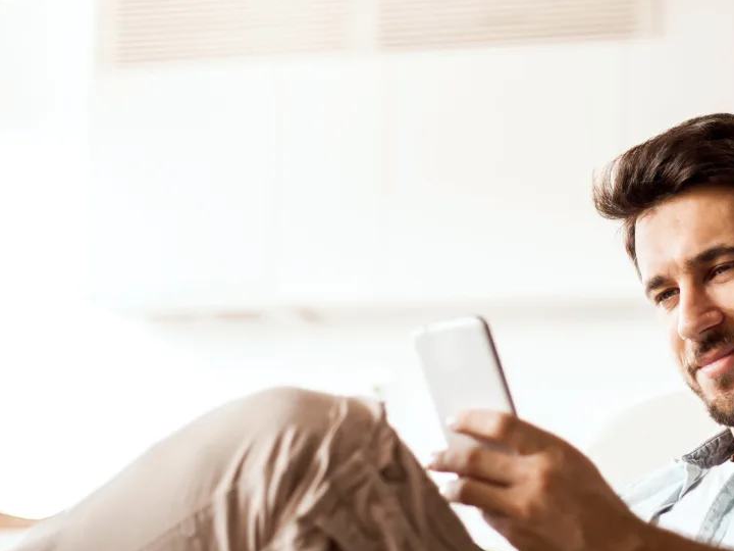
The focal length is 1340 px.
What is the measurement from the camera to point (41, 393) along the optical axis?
4590 millimetres

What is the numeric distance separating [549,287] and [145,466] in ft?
9.57

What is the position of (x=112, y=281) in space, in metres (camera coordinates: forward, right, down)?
(4.27, -0.80, 0.02)

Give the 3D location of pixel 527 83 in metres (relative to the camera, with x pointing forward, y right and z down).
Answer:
(3.94, 0.47, -0.57)

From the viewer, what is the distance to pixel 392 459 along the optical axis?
1031 mm

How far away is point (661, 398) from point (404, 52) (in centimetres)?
233

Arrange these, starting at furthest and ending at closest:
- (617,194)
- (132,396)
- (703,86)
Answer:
(132,396)
(703,86)
(617,194)

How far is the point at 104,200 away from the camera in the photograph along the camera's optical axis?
14.0 feet

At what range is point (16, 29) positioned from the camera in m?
4.89

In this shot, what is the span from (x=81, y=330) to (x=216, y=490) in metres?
3.68

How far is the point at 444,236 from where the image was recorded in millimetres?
3972

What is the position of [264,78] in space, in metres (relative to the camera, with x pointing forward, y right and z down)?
(4.22, -0.32, -0.62)

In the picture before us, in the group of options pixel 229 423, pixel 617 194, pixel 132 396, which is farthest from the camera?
pixel 132 396

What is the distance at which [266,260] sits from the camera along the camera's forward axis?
414 centimetres

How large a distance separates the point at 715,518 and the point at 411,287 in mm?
2496

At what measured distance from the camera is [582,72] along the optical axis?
12.8 feet

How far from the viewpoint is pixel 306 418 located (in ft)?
3.36

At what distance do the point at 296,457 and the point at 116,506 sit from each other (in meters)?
0.15

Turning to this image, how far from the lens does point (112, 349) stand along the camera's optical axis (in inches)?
179

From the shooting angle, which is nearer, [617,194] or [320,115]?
[617,194]

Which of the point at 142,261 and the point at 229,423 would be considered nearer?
the point at 229,423

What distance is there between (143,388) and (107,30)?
118 centimetres

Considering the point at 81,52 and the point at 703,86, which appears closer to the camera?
the point at 703,86
